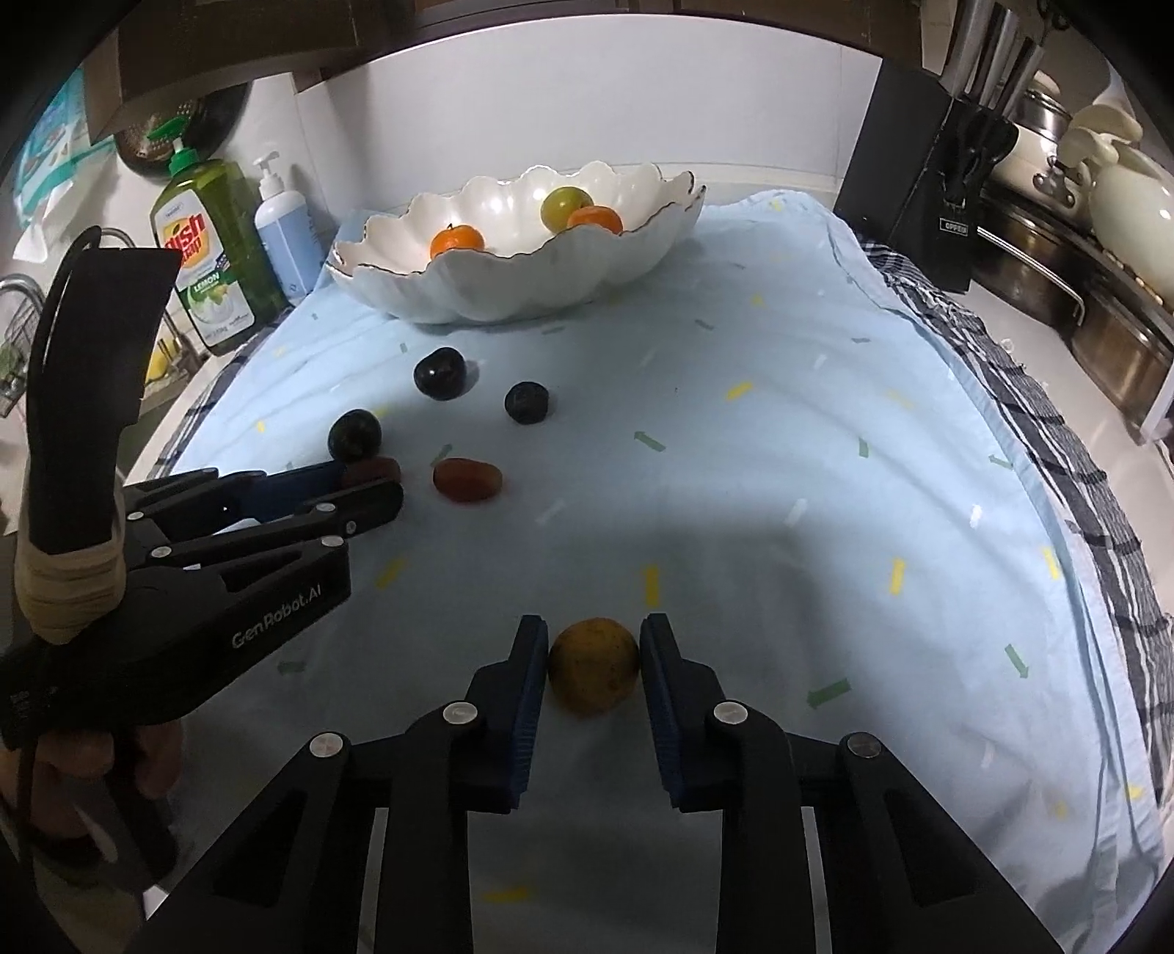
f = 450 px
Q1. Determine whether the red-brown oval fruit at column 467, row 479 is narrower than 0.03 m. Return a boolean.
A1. True

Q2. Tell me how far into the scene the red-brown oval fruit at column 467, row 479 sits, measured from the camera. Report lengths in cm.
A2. Approximately 17.7 cm.

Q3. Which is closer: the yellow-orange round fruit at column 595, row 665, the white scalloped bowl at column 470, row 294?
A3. The yellow-orange round fruit.

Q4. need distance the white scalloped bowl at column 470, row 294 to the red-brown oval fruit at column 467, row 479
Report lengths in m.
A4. Approximately 0.117 m.

